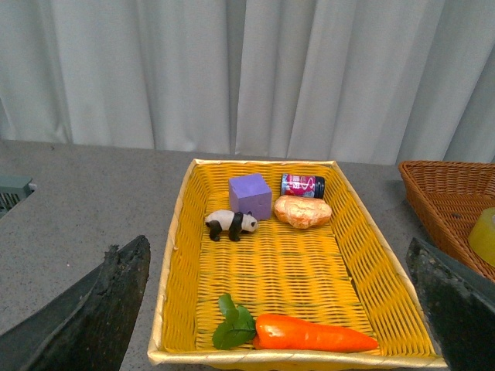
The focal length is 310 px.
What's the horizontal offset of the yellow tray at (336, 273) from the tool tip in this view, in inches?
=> Right 4.5in.
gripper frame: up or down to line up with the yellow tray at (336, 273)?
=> Down.
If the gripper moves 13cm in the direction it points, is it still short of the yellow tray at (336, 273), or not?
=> Yep.
